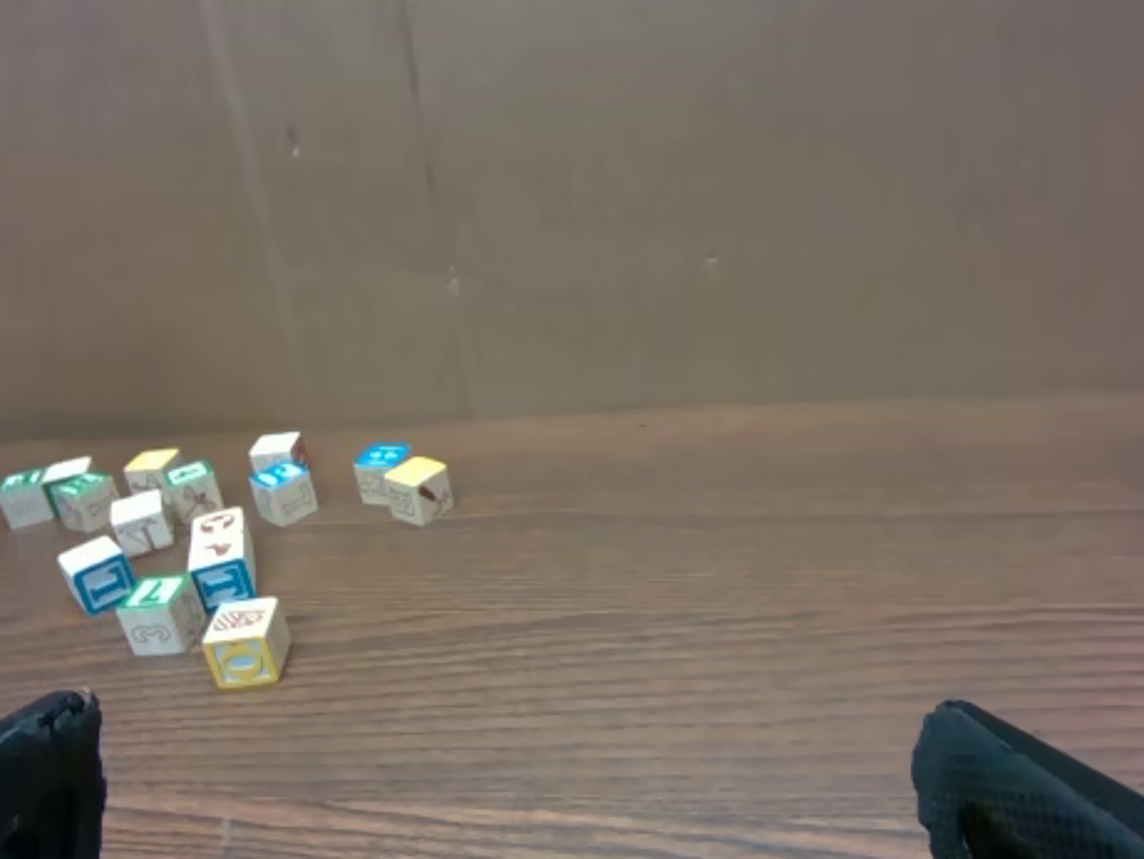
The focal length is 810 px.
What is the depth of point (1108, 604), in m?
0.365
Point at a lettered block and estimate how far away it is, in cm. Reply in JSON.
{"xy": [222, 562], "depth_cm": 44.1}
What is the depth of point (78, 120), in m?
0.604
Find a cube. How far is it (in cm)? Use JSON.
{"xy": [160, 611], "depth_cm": 41.0}
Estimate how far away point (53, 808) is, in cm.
7.9
